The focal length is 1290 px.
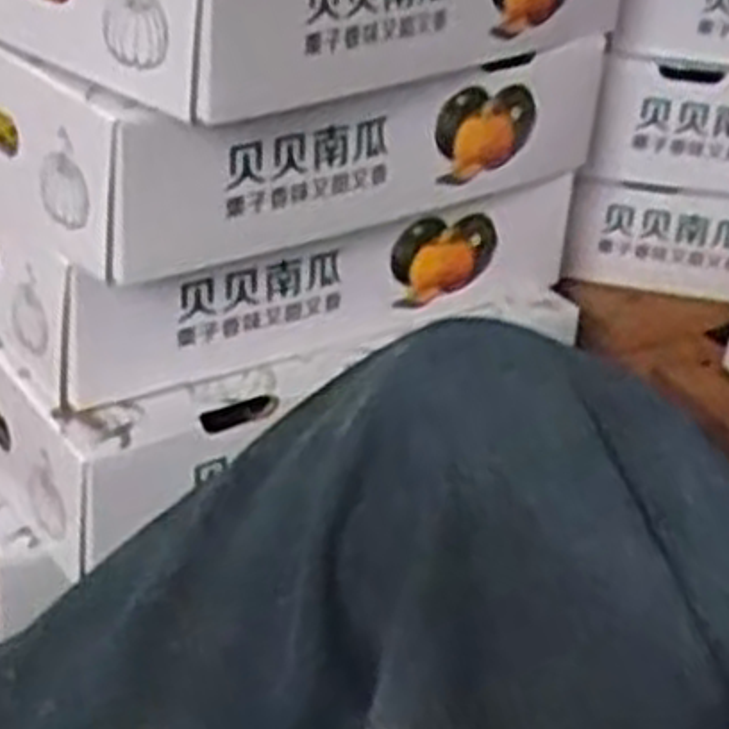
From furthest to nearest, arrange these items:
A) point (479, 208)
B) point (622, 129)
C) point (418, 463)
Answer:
point (622, 129), point (479, 208), point (418, 463)

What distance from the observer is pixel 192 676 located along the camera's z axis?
1.650ft

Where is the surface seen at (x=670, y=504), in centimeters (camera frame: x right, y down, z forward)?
(10.5, 4.8, 44.3)

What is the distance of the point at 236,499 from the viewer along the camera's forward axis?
20.72 inches

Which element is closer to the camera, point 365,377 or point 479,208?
point 365,377

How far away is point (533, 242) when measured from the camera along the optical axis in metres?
0.836

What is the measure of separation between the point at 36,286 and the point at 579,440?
0.351 m

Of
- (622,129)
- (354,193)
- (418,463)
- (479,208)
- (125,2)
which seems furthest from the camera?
(622,129)

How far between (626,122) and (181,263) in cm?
36.6

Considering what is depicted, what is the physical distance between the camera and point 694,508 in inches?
17.48

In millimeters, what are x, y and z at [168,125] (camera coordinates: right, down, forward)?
(-91, -112, 603)

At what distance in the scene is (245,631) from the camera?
0.500 meters

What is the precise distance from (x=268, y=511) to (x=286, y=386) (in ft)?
0.781

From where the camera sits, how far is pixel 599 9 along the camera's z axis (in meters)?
0.785

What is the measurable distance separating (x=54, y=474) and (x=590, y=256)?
432mm

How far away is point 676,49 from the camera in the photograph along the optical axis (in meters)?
0.866

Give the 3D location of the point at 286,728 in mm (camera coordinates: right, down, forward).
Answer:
(-29, 136, 503)

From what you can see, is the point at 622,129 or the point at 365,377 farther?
the point at 622,129

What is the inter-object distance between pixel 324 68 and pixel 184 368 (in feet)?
0.641

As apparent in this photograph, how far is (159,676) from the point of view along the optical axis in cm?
50.6

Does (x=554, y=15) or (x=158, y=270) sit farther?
(x=554, y=15)

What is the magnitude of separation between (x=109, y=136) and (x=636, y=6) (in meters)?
0.386

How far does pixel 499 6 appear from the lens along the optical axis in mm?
702
